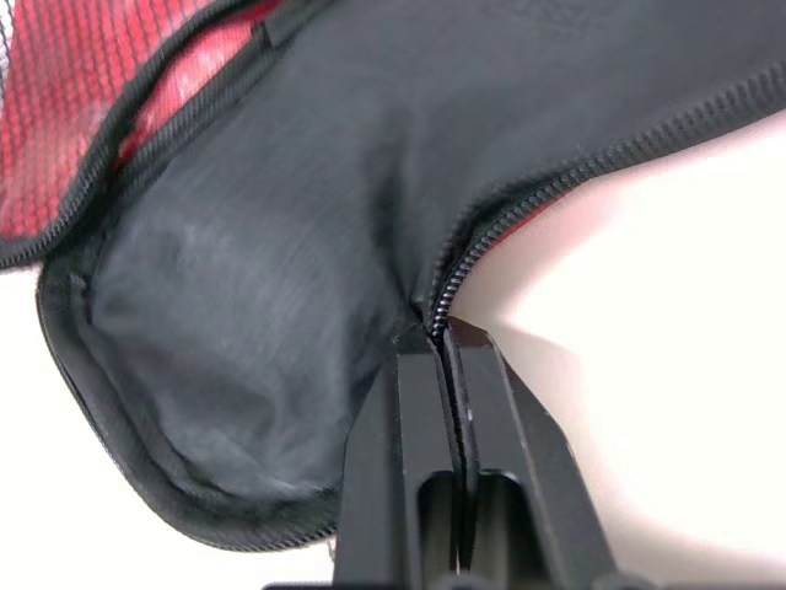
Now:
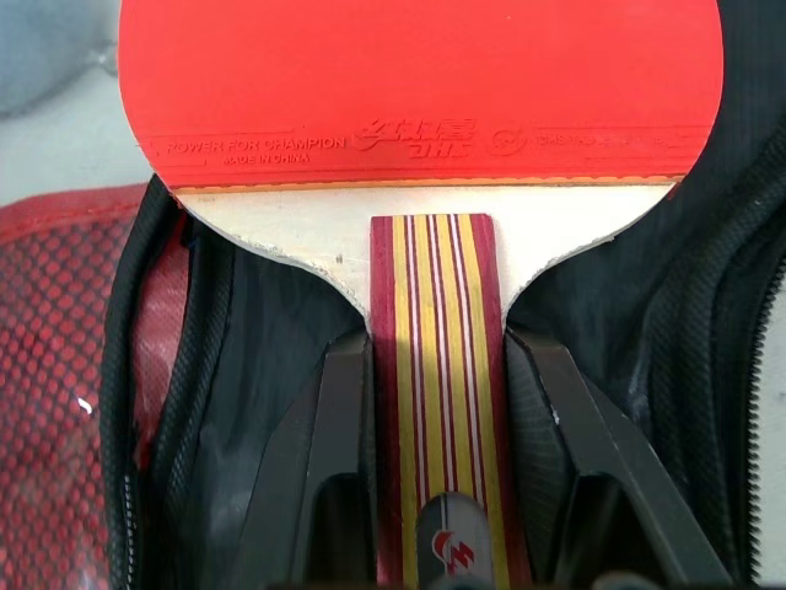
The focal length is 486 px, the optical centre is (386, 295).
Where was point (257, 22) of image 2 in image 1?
out of view
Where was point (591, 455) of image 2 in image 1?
on the gripper
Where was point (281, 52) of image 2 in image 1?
out of view
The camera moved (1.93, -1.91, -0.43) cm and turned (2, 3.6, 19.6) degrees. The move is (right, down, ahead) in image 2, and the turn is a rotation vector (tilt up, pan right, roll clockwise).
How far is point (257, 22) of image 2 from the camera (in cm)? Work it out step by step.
Same point in image 1: out of view, so can't triangulate
Depth by eye ~ 10.6 cm
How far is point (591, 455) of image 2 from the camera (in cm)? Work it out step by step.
Same point in image 1: it moves with the camera, so can't triangulate
Depth by eye ~ 6.1 cm
